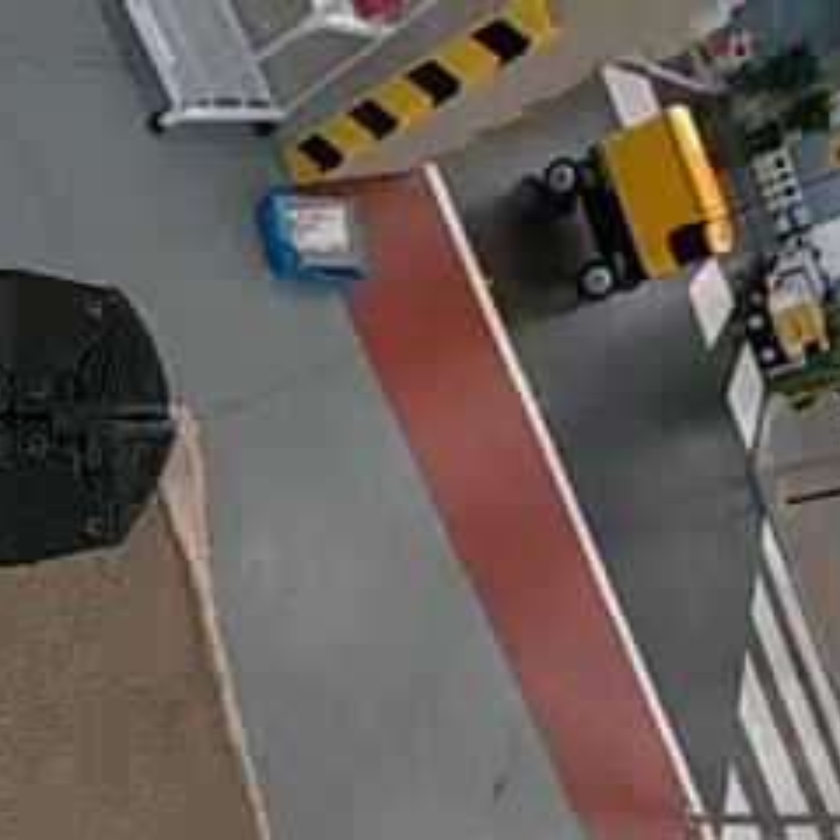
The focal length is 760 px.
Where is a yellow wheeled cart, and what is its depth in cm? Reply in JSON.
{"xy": [642, 183], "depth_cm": 358.9}
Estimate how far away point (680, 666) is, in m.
3.536
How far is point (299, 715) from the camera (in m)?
1.571
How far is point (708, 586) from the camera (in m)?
4.320
